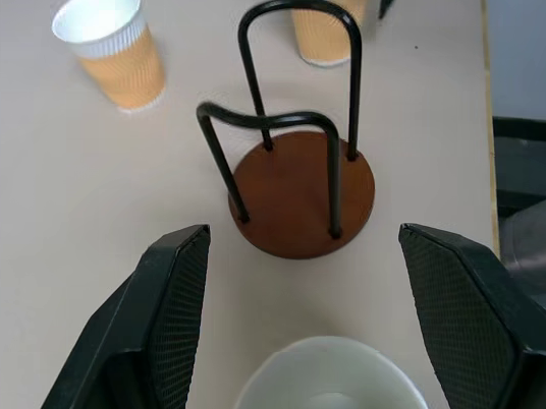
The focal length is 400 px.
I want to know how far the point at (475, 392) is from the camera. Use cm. About 6.9 centimetres
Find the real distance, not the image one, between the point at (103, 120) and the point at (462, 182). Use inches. About 12.0 inches
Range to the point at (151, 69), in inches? About 13.3 inches
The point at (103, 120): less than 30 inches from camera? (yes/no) Yes
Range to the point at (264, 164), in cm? About 30.4 centimetres
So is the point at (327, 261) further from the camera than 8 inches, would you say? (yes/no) Yes
